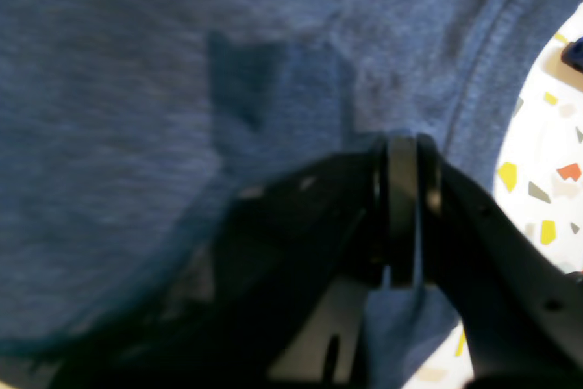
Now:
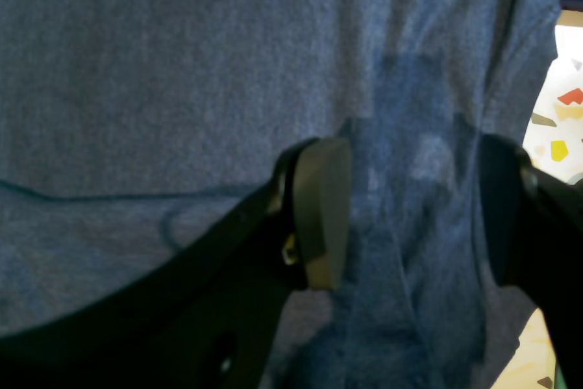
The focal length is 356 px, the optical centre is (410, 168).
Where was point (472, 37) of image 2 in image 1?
[486, 72]
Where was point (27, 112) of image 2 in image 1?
out of view
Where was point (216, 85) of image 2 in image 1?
[68, 21]
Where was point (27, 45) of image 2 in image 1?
out of view
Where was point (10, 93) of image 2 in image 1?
out of view
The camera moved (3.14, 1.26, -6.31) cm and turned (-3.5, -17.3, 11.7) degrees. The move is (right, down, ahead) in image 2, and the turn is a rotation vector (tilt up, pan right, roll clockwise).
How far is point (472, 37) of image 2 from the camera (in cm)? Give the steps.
Same point in image 1: (486, 72)
Lens distortion: small
With the camera's turn undone = (486, 72) rotated by (3.5, 17.3, -11.7) degrees = (585, 9)
Disparity in x = 585 − 472 = 113 px
Pixels from centre = 585 − 410 = 175 px
Depth = (focal length × move right − pixels from centre × move ahead) ÷ disparity = (356 × 3.14 − 175 × (-6.31)) ÷ 113 = (1117.84 − (-1104.25)) ÷ 113 = 2222.09 ÷ 113 = 19.7 cm
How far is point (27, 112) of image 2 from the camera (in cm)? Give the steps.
Same point in image 1: out of view, so can't triangulate
Estimated depth ≈ 15.4 cm
